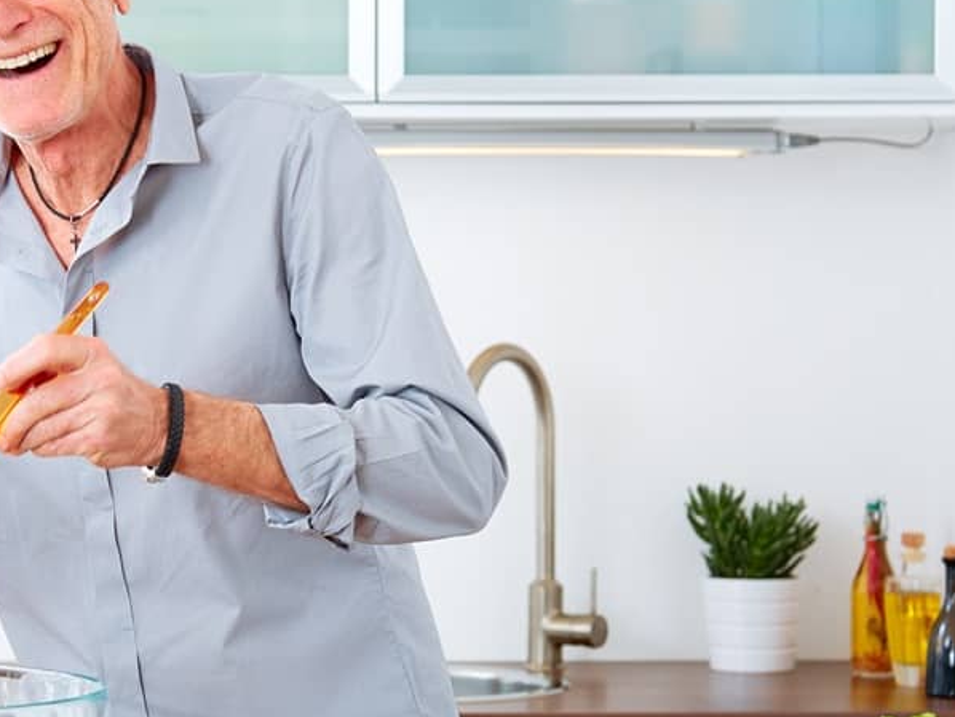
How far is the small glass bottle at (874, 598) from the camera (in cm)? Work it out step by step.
Endpoints: (874, 499), (869, 677)
True size ≈ 25.1 cm
Size in the image = √((874 − 869)² + (677 − 499)²) = 178 px
Focal length ≈ 2120 px
Depth = focal length × true size ÷ size in the image = 2120 × 25.1 ÷ 178 = 298.9 cm
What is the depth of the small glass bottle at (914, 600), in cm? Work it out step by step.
Endpoints: (914, 531), (914, 689)
True size ≈ 21.5 cm
Size in the image = 689 − 531 = 158 px
Depth = focal length × true size ÷ size in the image = 2120 × 21.5 ÷ 158 = 288.5 cm
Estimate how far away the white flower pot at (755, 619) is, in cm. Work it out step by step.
Endpoints: (749, 578), (749, 674)
True size ≈ 13.5 cm
Size in the image = 674 − 578 = 96 px
Depth = focal length × true size ÷ size in the image = 2120 × 13.5 ÷ 96 = 298.1 cm
